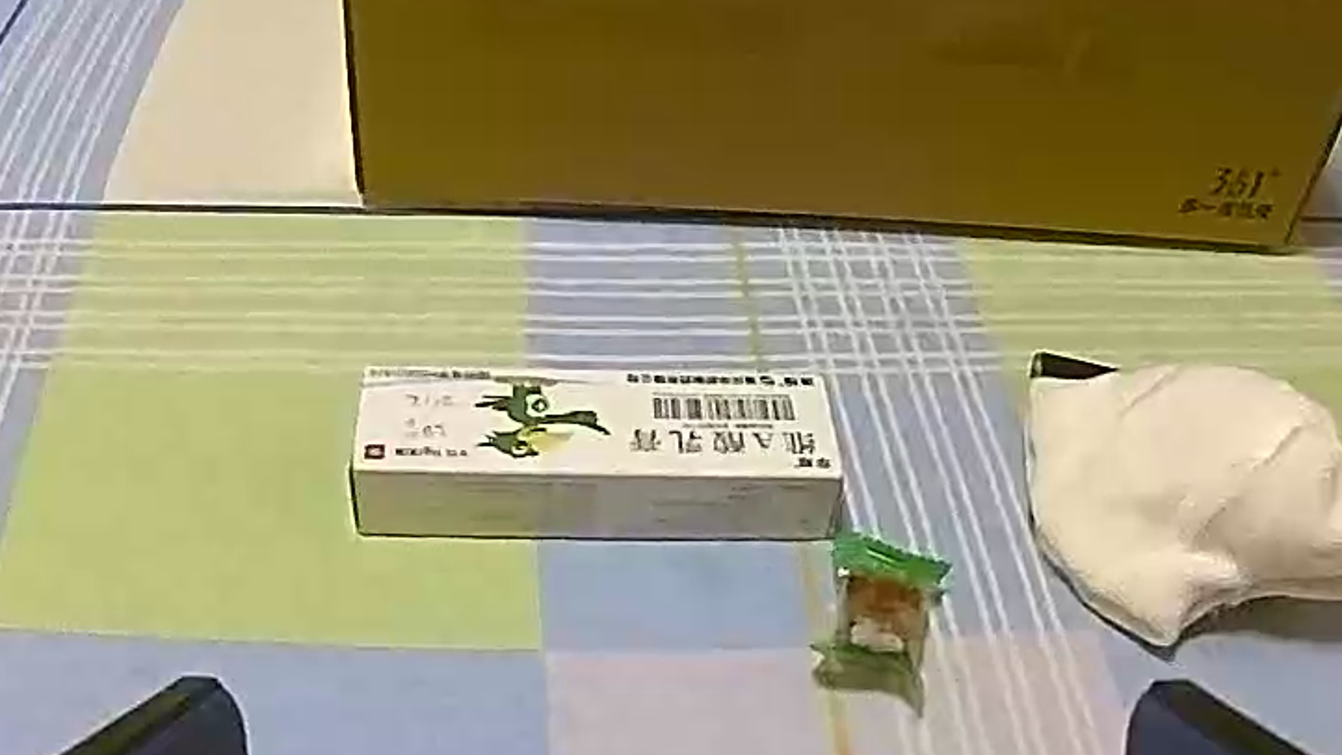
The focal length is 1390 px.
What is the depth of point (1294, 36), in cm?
41.0
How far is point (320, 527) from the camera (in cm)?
35.3
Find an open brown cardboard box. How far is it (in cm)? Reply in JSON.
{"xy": [855, 69], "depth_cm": 41.8}
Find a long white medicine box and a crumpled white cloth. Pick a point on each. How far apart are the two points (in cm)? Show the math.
Long white medicine box: at (593, 452), depth ~ 34.8 cm
Crumpled white cloth: at (1197, 493), depth ~ 34.2 cm
Offset in the image plane ~ 15.6 cm
Depth offset = 34.8 - 34.2 = 0.6 cm
Straight-line distance = sqrt(offset in the image plane**2 + depth offset**2) = sqrt(15.6**2 + 0.6**2) = 15.6 cm
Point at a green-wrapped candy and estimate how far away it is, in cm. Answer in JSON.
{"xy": [876, 618], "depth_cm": 33.7}
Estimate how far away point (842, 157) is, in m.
0.443
